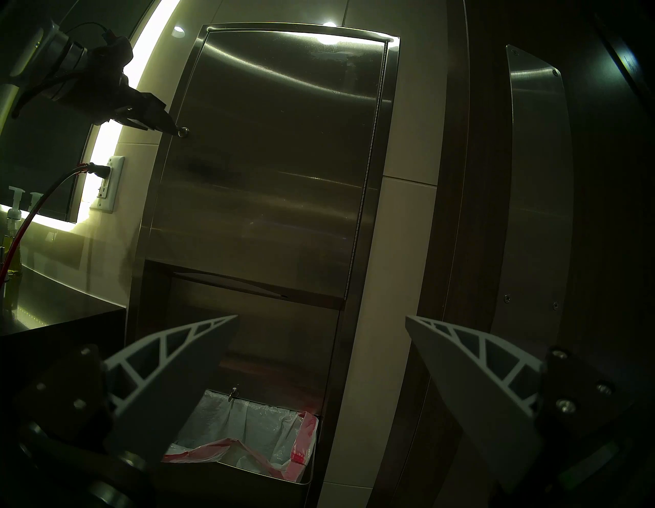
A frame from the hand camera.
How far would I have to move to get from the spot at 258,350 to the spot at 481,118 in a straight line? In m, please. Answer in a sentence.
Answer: Taking depth into account, the spot at 258,350 and the spot at 481,118 are 0.468 m apart.
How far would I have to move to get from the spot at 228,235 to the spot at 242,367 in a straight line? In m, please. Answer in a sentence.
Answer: Taking depth into account, the spot at 228,235 and the spot at 242,367 are 0.256 m apart.
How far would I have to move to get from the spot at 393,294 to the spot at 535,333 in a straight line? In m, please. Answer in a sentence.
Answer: Taking depth into account, the spot at 393,294 and the spot at 535,333 are 0.260 m apart.
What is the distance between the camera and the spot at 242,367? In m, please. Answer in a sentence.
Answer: By my estimate, the spot at 242,367 is 0.467 m from the camera.
